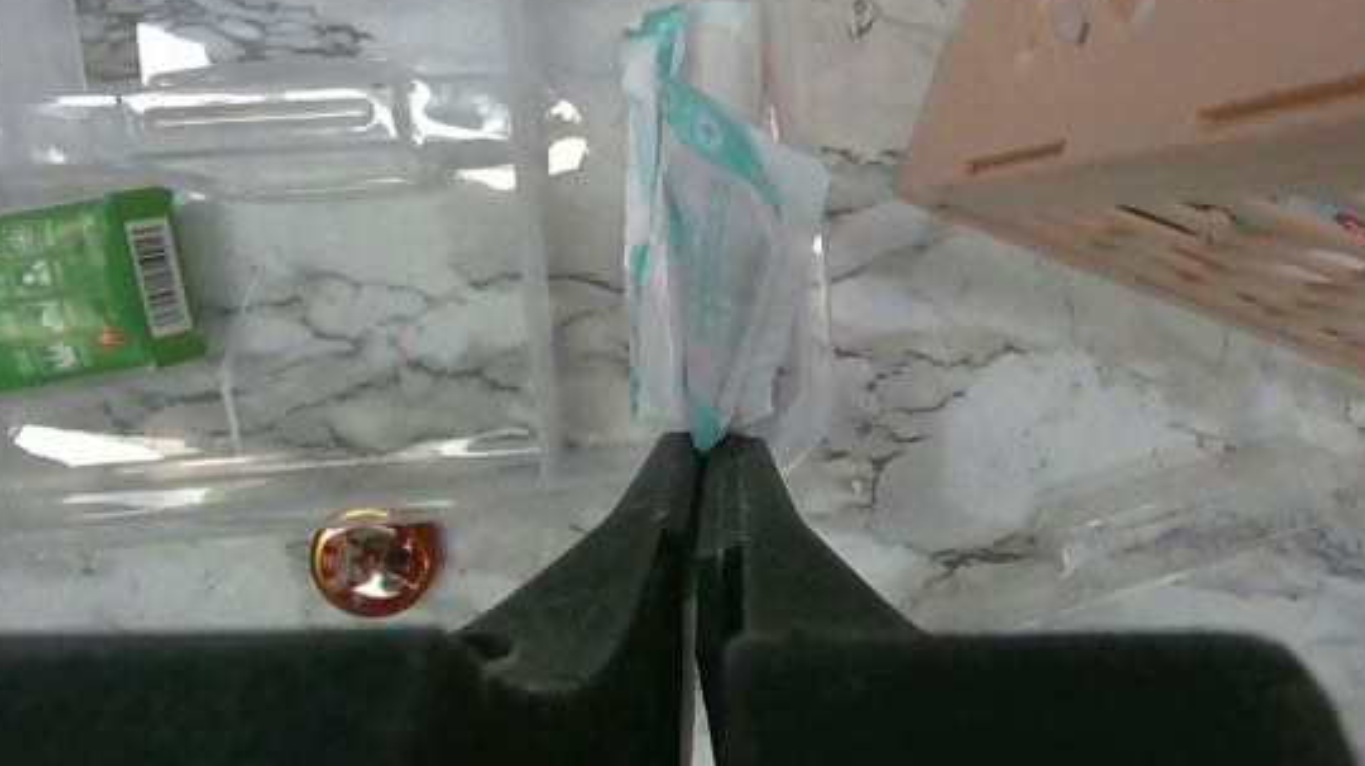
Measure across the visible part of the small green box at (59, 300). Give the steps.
Actual size ~ 3.2 cm
Edge pixels: (41, 207), (74, 378)
Size in pixels = sqrt((74 - 41)**2 + (378 - 207)**2) = 174 px
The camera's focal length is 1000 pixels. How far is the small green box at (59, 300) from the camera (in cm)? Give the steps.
Depth = focal length * actual size / size in pixels = 1000 * 3.2 / 174 = 18.4 cm
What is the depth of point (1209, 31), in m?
0.11
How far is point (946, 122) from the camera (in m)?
0.20
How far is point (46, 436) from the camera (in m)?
0.21
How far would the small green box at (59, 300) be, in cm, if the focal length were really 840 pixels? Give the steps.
Depth = focal length * actual size / size in pixels = 840 * 3.2 / 174 = 15.4 cm
